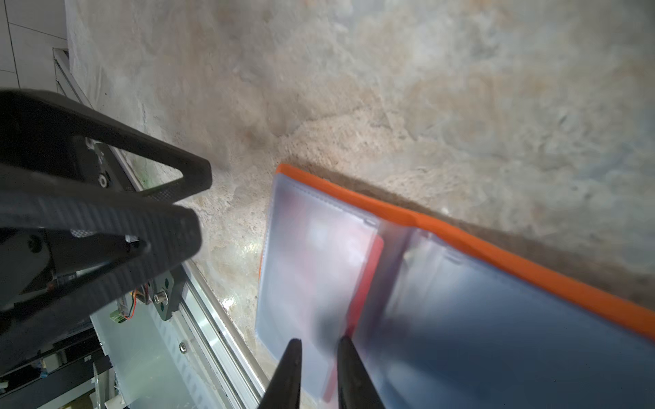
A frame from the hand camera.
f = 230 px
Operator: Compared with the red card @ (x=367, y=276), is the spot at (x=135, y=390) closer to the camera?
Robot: No.
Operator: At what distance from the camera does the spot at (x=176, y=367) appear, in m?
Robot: 0.250 m.
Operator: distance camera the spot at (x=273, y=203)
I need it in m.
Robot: 0.111 m.
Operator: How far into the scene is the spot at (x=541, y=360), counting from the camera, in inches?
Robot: 2.4 in.
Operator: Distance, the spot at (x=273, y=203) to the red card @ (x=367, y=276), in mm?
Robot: 54 mm.
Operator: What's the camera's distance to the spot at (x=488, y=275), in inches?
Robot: 2.6 in.
